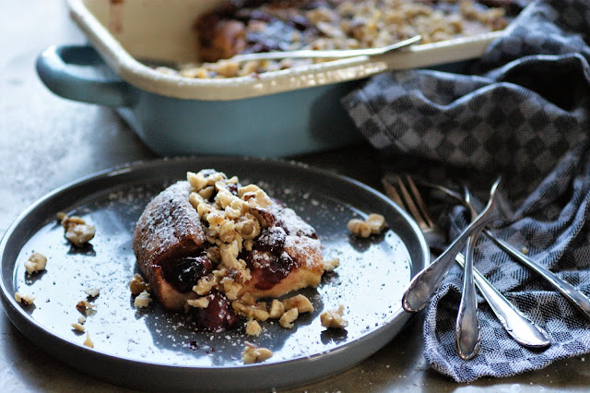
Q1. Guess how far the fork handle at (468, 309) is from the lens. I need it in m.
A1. 0.550 metres, roughly.

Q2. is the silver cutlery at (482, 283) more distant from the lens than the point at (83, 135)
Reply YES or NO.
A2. NO.

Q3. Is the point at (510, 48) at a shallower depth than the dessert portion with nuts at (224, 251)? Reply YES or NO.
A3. NO.

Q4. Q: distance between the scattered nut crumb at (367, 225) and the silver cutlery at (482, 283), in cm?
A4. About 7.7 centimetres, straight-line.

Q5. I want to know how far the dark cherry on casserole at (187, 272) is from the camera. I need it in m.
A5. About 0.541 metres.

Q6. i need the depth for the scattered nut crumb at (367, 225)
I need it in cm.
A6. Roughly 62.0 centimetres from the viewpoint.

